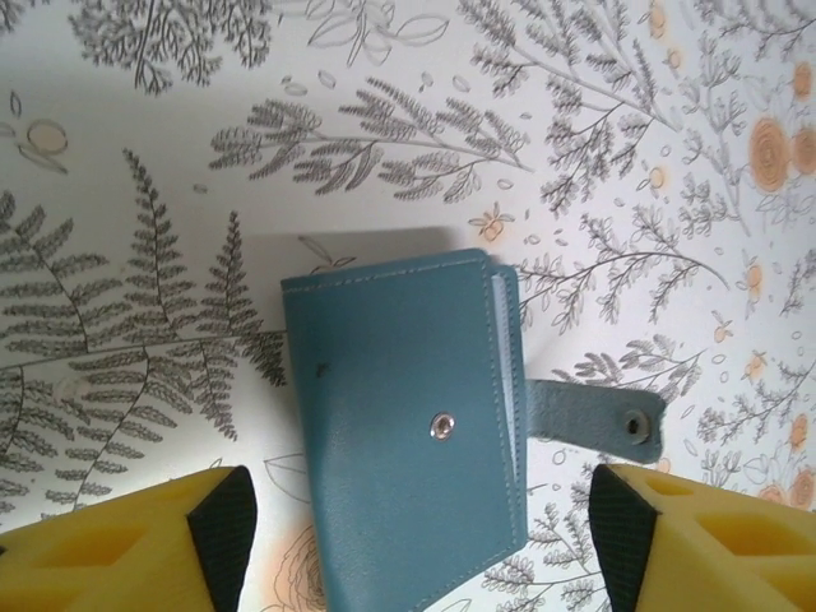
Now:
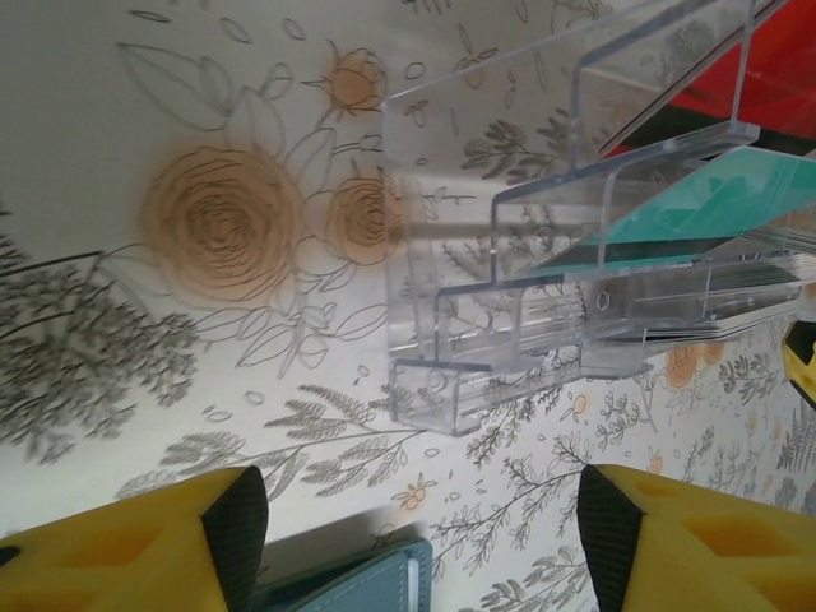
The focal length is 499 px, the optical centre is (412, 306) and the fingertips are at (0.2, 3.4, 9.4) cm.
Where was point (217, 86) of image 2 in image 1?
out of view
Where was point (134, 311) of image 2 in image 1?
out of view
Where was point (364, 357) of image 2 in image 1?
[426, 65]
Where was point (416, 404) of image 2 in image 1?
[482, 129]
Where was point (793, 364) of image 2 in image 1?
out of view
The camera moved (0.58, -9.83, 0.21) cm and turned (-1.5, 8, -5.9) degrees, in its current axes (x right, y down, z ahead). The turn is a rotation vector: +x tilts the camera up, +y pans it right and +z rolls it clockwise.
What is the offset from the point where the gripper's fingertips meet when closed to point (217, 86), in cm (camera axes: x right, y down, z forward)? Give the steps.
In image 1: out of view, so can't triangulate
Estimated depth ~ 12.0 cm
Right of the camera = (x - centre x) * depth / focal length = (217 - 412) * 12.0 / 499 = -4.7 cm
Down from the camera = (y - centre y) * depth / focal length = (86 - 306) * 12.0 / 499 = -5.3 cm
Offset = (right, down, depth) - fingertips = (-4.7, -5.3, 12.0) - (0.2, 3.4, 9.4) = (-4.9, -8.7, 2.6) cm
Would closing now pinch that exact spot? no
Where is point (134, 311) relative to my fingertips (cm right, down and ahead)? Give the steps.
In image 1: out of view, so can't triangulate
Estimated depth ~ 11.6 cm
Right of the camera = (x - centre x) * depth / focal length = (134 - 412) * 11.6 / 499 = -6.5 cm
Down from the camera = (y - centre y) * depth / focal length = (311 - 306) * 11.6 / 499 = 0.1 cm
Offset = (right, down, depth) - fingertips = (-6.5, 0.1, 11.6) - (0.2, 3.4, 9.4) = (-6.7, -3.3, 2.2) cm
Would closing now pinch that exact spot? no
